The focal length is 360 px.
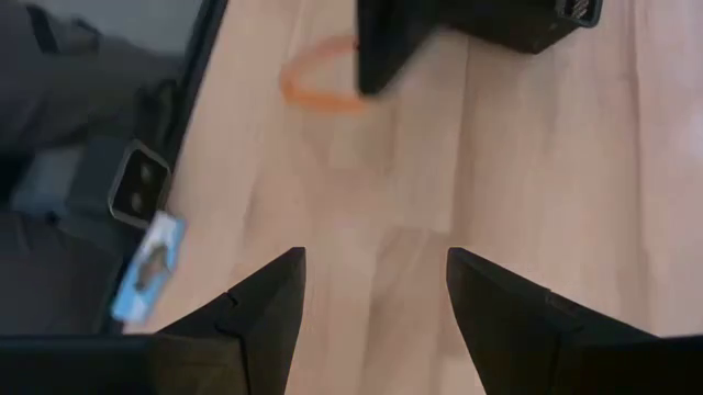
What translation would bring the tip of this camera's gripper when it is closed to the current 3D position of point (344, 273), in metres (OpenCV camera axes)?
(-0.013, 0.030, 0.125)

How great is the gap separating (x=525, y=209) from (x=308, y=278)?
6.27 inches

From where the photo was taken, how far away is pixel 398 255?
0.785 feet

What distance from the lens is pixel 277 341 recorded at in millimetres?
75

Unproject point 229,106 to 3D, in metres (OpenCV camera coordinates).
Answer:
(-0.088, -0.068, 0.262)

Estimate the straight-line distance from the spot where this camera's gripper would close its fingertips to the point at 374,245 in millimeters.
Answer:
132

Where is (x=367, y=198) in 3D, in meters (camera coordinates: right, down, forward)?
(0.013, -0.001, 0.249)

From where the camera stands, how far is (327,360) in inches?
8.68

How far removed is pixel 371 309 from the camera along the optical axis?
0.230 m

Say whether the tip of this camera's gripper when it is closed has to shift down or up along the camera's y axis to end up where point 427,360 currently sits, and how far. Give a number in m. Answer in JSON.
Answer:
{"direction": "down", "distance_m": 0.082}

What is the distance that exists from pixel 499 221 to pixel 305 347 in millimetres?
155

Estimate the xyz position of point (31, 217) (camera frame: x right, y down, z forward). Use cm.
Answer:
(-20.9, 1.2, 23.3)

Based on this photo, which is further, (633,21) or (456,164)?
(633,21)

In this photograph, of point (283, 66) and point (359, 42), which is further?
point (283, 66)

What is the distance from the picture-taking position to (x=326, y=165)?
9.99 inches

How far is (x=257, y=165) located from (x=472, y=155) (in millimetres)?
155

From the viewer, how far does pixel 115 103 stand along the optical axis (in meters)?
0.257

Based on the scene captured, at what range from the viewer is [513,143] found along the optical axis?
26.4 centimetres

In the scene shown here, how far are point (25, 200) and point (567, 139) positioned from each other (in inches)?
15.11

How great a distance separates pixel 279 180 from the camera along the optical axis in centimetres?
24.9

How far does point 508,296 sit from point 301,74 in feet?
0.783

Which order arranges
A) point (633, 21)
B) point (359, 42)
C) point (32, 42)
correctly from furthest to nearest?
point (633, 21) → point (32, 42) → point (359, 42)

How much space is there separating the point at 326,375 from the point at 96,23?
12.22 inches

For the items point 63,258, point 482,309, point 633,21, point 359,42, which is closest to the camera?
point 482,309

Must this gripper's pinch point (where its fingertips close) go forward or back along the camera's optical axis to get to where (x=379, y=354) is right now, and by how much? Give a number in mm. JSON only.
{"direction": "forward", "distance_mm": 114}

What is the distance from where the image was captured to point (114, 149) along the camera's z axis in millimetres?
194

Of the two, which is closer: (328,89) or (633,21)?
(328,89)
